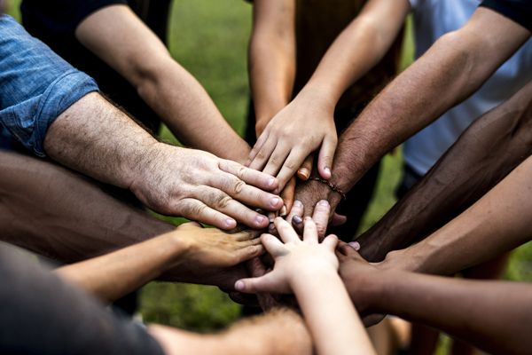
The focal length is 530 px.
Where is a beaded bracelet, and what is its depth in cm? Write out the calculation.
Pixel: (330, 185)
Endpoints: (309, 177), (345, 194)
Apparent span = sqrt((345 - 309)**2 + (194 - 177)**2) = 40 px
True span ~ 5.5 cm
Depth = focal length * true span / apparent span = 530 * 5.5 / 40 = 72.9 cm
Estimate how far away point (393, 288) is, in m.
0.557
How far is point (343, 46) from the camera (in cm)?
81.6
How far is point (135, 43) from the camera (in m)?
0.760
